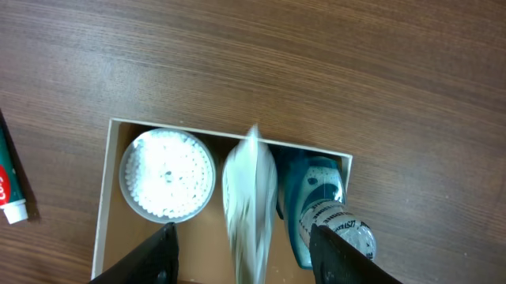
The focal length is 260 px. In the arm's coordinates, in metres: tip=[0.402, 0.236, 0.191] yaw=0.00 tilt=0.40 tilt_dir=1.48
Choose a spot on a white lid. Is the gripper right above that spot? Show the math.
White lid: at (14, 211)
Where the gripper would land: (247, 204)
Offset right in the picture: about -0.251 m
Offset up in the picture: about -0.050 m
Picture right, in the arm's axes = (cos(yaw), sin(yaw)) = (cos(0.00), sin(0.00)) = (1.000, 0.000)
Picture up, in the arm's axes = (-sin(yaw), cos(yaw)) = (0.000, 1.000)
Move = offset right * picture right + offset up * picture up = -0.251 * (1.000, 0.000) + (-0.050) * (0.000, 1.000) = (-0.251, -0.050) m
Target = tip + move = (0.402, 0.236) + (-0.251, -0.050) = (0.151, 0.186) m
Length of the move = sqrt((-0.251)^2 + (-0.050)^2) = 0.256 m
Lined up (within 0.02 m)? 0.256 >= 0.02, so no
